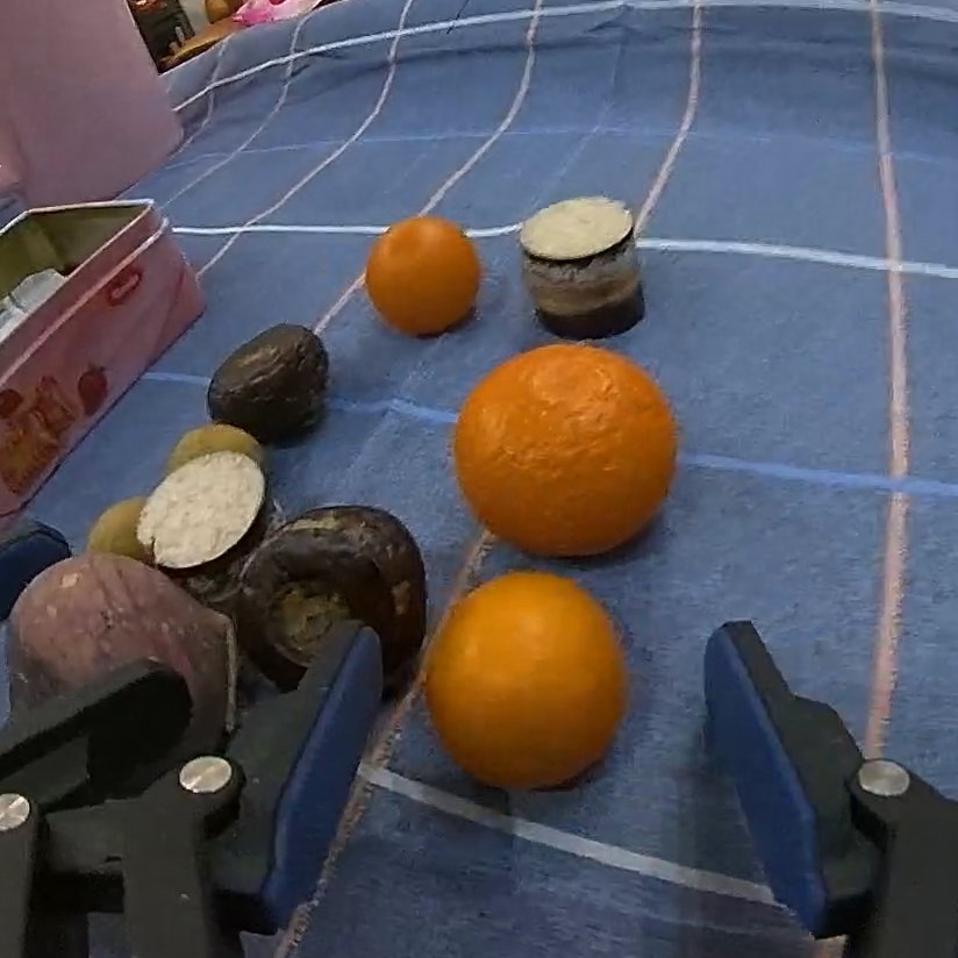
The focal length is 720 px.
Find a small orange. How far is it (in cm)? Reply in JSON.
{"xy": [527, 670], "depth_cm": 10.8}
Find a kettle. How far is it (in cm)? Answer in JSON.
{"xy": [55, 66], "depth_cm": 33.7}
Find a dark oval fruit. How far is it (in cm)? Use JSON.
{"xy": [269, 387], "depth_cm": 18.1}
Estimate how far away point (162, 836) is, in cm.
6.1
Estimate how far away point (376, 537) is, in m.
0.13
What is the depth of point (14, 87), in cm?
32.7
